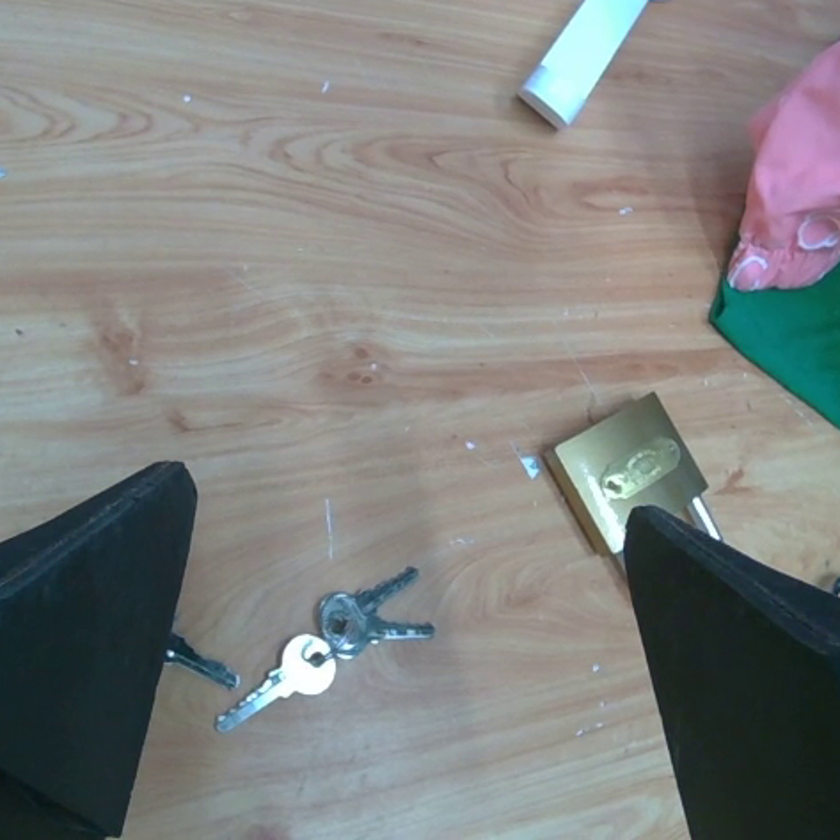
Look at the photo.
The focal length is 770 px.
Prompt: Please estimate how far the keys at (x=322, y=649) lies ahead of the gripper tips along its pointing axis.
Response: 1.1in

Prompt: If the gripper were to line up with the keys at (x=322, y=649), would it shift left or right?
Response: left

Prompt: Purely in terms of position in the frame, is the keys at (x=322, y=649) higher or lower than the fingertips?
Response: lower

